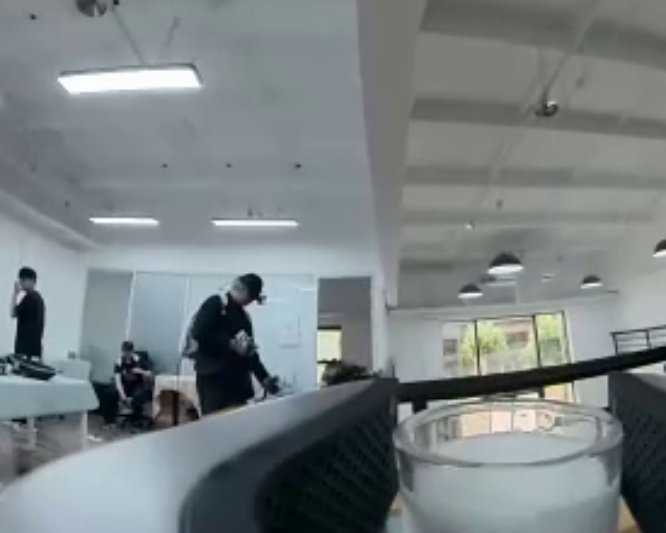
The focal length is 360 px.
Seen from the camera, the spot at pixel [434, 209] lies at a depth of 661 centimeters.
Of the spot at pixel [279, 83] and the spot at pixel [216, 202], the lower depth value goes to the spot at pixel [279, 83].
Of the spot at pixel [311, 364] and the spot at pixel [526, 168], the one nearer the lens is the spot at pixel [526, 168].
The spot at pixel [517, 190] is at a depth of 556 centimeters.
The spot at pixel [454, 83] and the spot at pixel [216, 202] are 479 centimeters apart.
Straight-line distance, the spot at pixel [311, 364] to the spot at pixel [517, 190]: 453 centimeters.
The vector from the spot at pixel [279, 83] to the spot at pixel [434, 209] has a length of 381 centimeters.
